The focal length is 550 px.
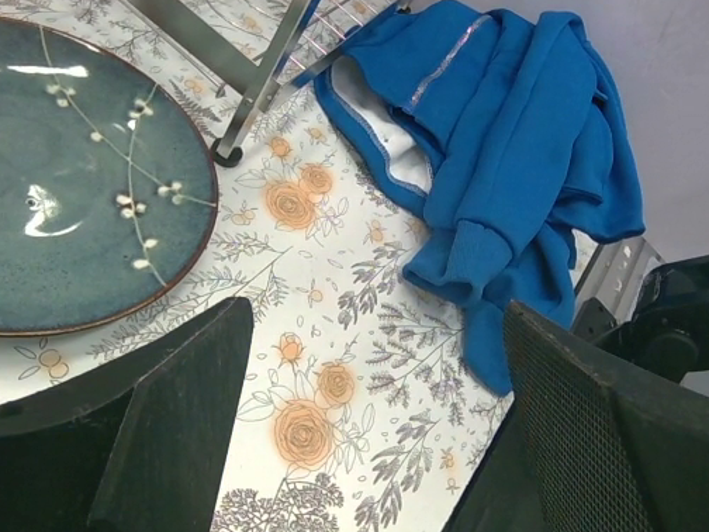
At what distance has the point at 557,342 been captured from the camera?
0.107m

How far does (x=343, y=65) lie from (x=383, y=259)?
205 mm

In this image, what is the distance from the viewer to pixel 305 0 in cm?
30.0

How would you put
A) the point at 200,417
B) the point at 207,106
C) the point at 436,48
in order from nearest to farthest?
the point at 200,417 → the point at 207,106 → the point at 436,48

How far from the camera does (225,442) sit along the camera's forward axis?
130 millimetres

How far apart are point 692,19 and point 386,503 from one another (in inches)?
22.38

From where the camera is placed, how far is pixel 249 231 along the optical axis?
1.288ft

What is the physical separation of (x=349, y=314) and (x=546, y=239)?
18.3 cm

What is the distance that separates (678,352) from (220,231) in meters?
0.340

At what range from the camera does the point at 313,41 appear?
52.3 centimetres

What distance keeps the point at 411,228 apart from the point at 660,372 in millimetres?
226

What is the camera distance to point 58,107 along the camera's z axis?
13.74 inches

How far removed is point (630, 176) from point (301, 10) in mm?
354

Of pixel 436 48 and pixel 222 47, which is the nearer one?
pixel 222 47

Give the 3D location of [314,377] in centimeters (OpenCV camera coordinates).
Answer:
(-2.6, 7.2, 36.3)

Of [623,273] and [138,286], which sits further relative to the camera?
[623,273]

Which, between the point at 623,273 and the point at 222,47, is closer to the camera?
the point at 222,47

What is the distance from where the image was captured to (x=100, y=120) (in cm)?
35.9

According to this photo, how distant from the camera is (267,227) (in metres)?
0.403

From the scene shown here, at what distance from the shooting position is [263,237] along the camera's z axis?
1.303ft

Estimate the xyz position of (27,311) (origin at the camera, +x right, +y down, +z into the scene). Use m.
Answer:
(-0.159, 0.022, 0.274)

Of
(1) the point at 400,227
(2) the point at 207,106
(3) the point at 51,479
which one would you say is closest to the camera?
(3) the point at 51,479

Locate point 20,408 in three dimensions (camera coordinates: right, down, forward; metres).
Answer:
(-0.047, 0.020, 0.079)
